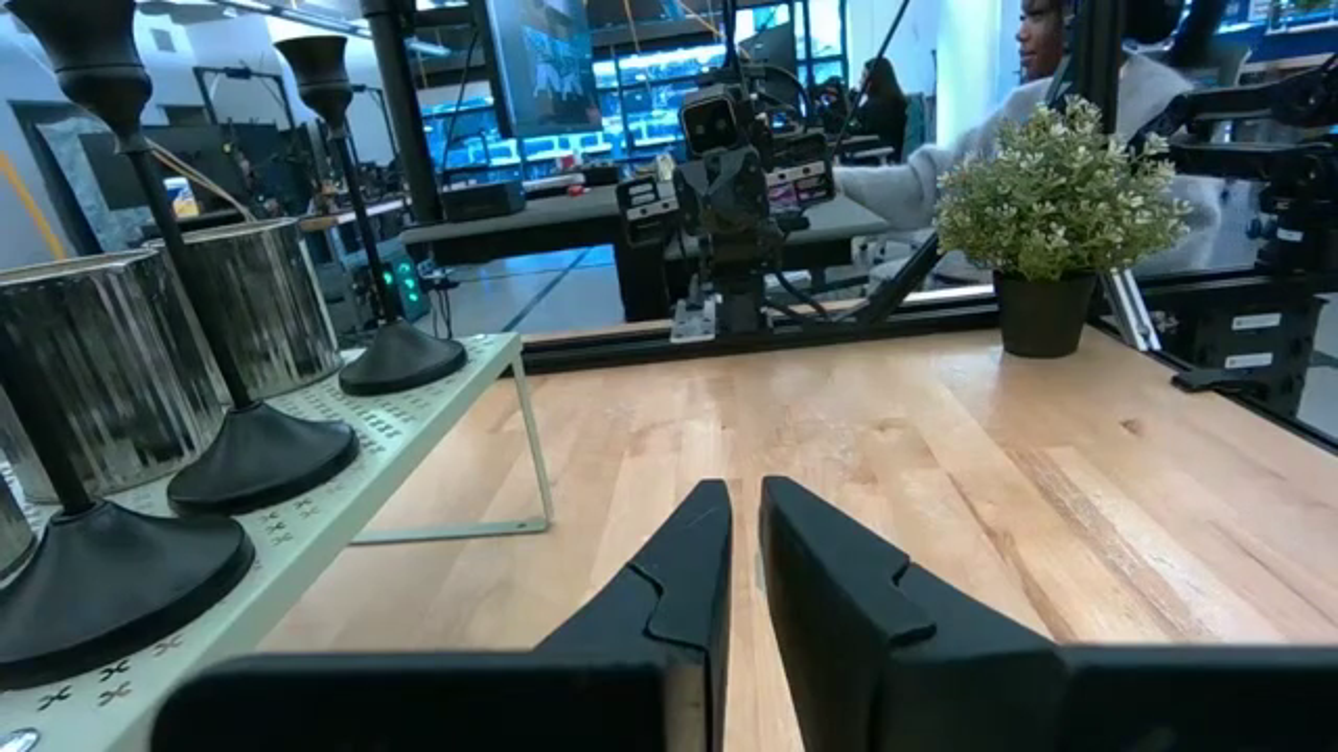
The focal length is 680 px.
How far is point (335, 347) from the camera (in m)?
0.407
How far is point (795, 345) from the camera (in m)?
0.764
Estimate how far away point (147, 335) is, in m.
0.277
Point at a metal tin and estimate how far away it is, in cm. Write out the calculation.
Position in the image: (247, 260)
Edges: (230, 226), (288, 389)
Size in pixels = √((288 - 230)² + (389 - 226)²) = 173 px
Physical size ≈ 9.1 cm
Distance = focal length · physical size / size in pixels = 680 · 9.1 / 173 = 35.8 cm
